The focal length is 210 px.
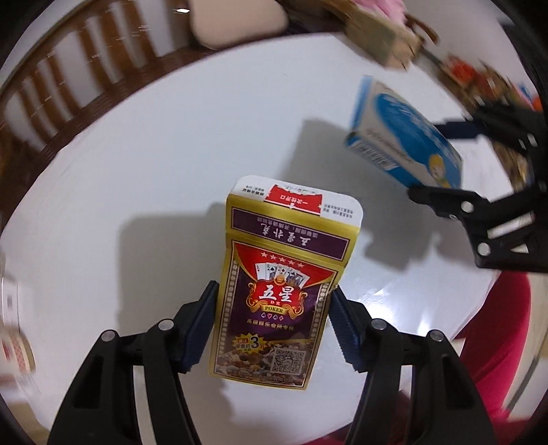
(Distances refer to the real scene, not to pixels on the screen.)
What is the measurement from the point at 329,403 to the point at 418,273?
0.128 metres

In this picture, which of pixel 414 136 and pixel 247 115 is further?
pixel 247 115

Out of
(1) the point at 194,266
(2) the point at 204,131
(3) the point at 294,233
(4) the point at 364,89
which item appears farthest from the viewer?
(2) the point at 204,131

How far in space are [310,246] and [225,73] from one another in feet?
0.861

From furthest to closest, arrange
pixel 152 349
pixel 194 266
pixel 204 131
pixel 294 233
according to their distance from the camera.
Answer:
1. pixel 204 131
2. pixel 194 266
3. pixel 294 233
4. pixel 152 349

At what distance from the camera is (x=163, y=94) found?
21.0 cm

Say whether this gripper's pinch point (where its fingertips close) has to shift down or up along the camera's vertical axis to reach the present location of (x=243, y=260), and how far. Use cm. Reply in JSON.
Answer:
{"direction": "up", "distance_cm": 2.0}

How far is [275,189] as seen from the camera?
0.088 meters

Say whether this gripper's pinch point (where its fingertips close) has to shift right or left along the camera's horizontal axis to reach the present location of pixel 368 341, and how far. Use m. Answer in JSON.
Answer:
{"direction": "right", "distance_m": 0.037}

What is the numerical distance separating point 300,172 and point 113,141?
0.775 ft

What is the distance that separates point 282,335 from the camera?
9.9cm

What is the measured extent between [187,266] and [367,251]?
13.8 centimetres

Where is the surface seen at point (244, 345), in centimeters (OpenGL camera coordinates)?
(-1.5, -6.1, -9.8)

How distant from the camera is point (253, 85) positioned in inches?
8.06

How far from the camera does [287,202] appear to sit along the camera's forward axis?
84 mm

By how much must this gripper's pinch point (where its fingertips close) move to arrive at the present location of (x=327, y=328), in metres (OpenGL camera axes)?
(0.039, -0.035, -0.004)

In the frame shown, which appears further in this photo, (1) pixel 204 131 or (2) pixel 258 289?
(1) pixel 204 131

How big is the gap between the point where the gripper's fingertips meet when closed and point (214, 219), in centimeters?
6.8

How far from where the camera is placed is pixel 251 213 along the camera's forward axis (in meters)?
0.088

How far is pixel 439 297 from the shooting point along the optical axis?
5.35 inches

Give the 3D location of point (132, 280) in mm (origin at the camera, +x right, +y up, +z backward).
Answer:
(-119, -43, -146)

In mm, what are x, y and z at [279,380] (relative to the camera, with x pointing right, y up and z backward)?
(4, -84, -96)

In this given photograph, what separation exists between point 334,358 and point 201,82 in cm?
32.8

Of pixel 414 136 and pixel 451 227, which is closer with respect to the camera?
pixel 414 136

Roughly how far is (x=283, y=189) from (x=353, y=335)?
2.62 inches

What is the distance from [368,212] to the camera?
0.158m

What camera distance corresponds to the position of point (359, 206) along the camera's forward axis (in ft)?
0.257
